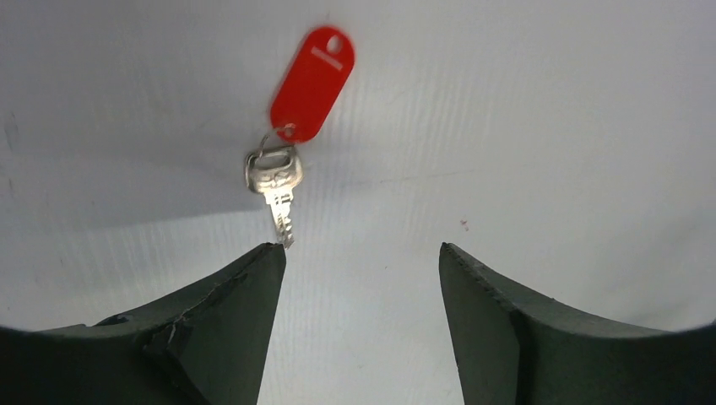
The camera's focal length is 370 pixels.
### How far is the red key at [317, 76] from me, looking through this camera in centimetres?
It's 15.3 centimetres away.

### Tell me the width of the red key at [317, 76] in the real world. Measure in centimetres.
That'd be about 2.3 centimetres.

### How long is the red key at [317, 76] please in centimetres?
close to 5.1 centimetres

